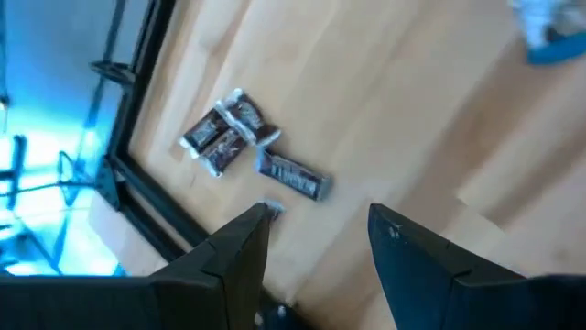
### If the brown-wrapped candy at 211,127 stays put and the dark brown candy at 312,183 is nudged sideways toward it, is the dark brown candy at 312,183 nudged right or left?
Left

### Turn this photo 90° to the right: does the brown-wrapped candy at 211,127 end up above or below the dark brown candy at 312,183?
Above

